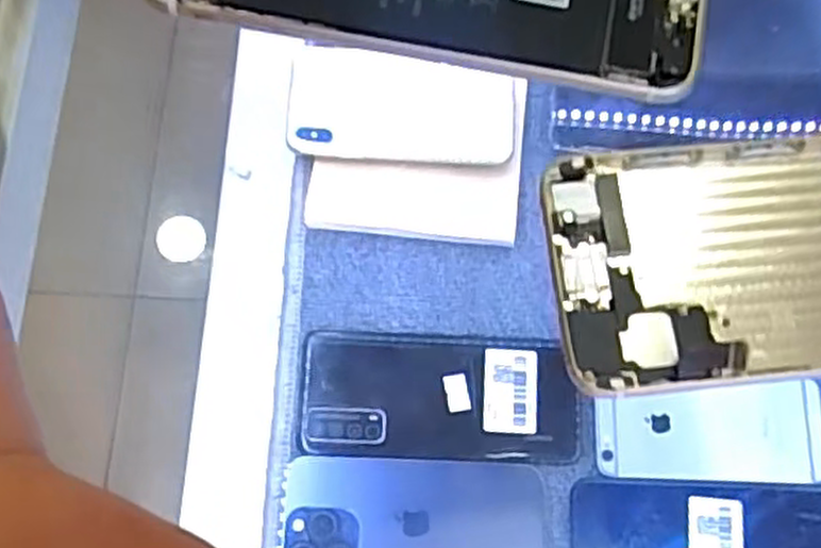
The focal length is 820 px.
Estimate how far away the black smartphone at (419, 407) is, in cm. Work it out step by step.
Edges: (298, 397), (578, 409)
True size across the line of sight ~ 16.5 cm
Apparent size = sqrt((578 - 298)**2 + (409 - 397)**2) = 280 px
Depth = focal length * true size / apparent size = 820 * 16.5 / 280 = 48.3 cm
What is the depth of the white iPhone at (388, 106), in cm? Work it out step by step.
Edges: (288, 101), (515, 118)
True size across the line of sight ~ 14.4 cm
Apparent size = sqrt((515 - 288)**2 + (118 - 101)**2) = 228 px
Depth = focal length * true size / apparent size = 820 * 14.4 / 228 = 51.8 cm
